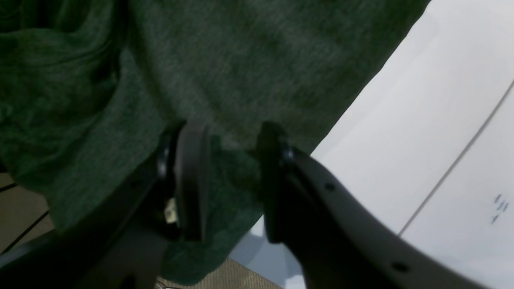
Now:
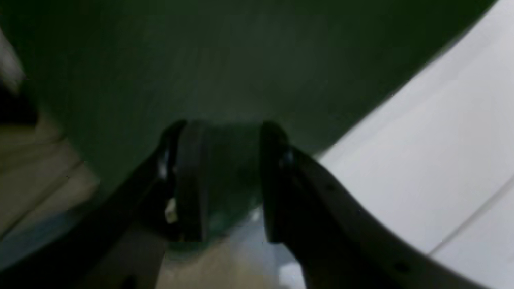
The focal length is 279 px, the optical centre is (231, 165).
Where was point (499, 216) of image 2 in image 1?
[445, 200]
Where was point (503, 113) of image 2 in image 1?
[428, 104]
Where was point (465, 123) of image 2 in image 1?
[397, 117]
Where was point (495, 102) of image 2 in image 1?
[419, 96]
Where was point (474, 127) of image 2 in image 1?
[405, 119]
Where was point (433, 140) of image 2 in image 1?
[372, 136]
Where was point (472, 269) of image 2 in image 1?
[432, 254]
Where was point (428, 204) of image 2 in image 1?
[379, 196]
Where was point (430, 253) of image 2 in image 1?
hidden
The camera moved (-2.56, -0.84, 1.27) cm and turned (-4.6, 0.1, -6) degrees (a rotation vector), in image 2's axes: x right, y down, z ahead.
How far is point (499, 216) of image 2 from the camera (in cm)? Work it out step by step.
In image 1: (445, 200)
Lens distortion: small
Corrected for the turn = (445, 200) rotated by (4.6, -0.1, 6) degrees = (438, 199)
Parallax in x = 438 - 499 = -61 px
Pixels from centre = 438 - 231 = 207 px
Depth = (focal length × move right - pixels from centre × move ahead) / parallax = (279 × (-2.56) - 207 × 1.27) / (-61) = (-714.24 - 262.89) / (-61) = -977.13 / (-61) = 16.0 cm
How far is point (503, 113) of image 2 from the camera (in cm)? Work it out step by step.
In image 1: (428, 104)
Lens distortion: small
Corrected for the turn = (428, 104) rotated by (4.6, -0.1, 6) degrees = (437, 102)
Parallax in x = 437 - 503 = -66 px
Pixels from centre = 437 - 231 = 206 px
Depth = (focal length × move right - pixels from centre × move ahead) / parallax = (279 × (-2.56) - 206 × 1.27) / (-66) = (-714.24 - 261.62) / (-66) = -975.86 / (-66) = 14.8 cm
